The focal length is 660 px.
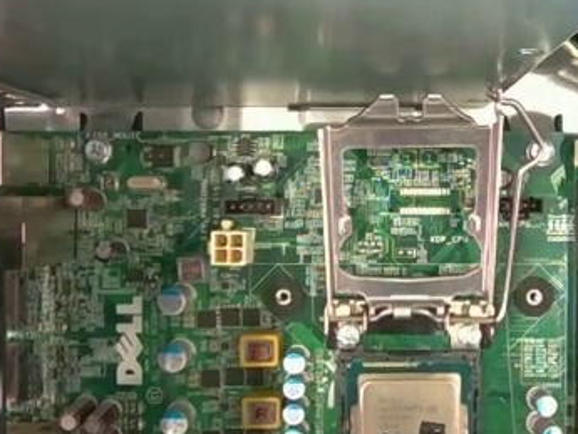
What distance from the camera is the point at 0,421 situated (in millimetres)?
158

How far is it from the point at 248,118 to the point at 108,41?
0.269 ft

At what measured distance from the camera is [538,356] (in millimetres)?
193

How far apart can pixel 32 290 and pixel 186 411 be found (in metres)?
0.059

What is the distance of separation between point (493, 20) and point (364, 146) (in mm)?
75

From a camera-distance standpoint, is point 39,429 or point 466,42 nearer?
point 466,42

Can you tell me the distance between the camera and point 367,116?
0.577 ft

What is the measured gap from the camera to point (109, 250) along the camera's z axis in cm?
19.9

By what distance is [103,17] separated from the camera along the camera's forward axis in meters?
0.114

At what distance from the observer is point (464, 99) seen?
0.620ft

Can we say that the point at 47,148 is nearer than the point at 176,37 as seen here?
No

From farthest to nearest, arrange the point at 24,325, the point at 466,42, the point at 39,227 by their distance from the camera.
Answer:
1. the point at 24,325
2. the point at 39,227
3. the point at 466,42

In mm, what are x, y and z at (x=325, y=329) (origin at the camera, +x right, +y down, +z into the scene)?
(11, 33, 195)

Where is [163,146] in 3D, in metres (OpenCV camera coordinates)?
(-0.037, -0.021, 0.205)

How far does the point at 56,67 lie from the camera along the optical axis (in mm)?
159

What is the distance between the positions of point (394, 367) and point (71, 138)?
0.391 ft

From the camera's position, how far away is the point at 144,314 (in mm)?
207
